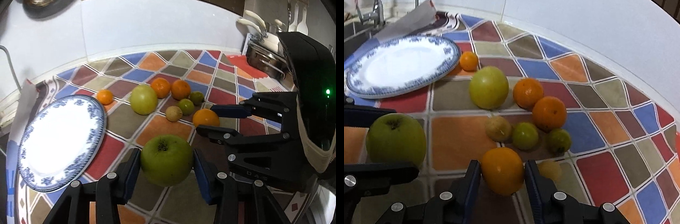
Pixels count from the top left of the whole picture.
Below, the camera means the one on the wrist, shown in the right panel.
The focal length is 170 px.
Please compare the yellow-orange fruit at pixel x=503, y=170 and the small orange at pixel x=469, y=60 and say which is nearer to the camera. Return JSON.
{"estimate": "yellow-orange fruit"}
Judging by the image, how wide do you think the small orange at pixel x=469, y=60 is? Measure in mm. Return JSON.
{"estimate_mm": 32}
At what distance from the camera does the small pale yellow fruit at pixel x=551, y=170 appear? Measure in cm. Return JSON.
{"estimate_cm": 14.3}
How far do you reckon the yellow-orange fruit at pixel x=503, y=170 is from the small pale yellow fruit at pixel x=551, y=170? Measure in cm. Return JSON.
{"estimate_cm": 5.5}
